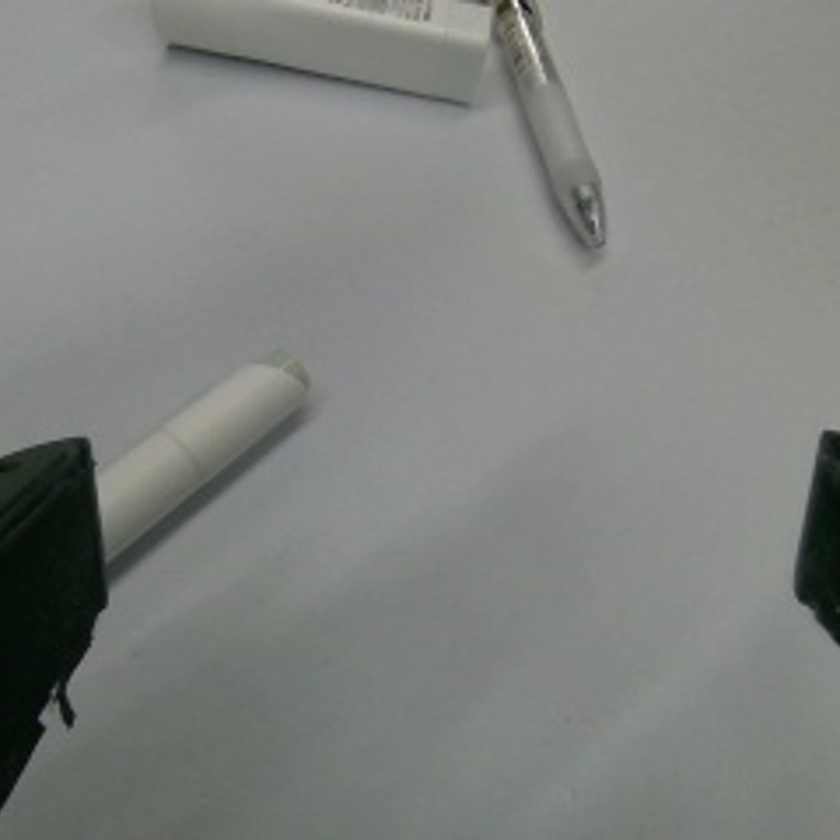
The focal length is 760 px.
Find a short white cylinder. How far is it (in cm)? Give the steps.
Location: (208, 435)
Edges: (172, 422), (215, 477)
Size in pixels = √((215 − 172)² + (477 − 422)²) = 70 px
True size ≈ 1.2 cm
Depth = focal length × true size ÷ size in pixels = 760 × 1.2 ÷ 70 = 13.0 cm
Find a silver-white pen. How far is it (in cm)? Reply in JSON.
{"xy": [558, 141], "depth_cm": 19.6}
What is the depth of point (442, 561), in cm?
13.7
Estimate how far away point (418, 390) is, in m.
0.157
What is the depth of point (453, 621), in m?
0.131
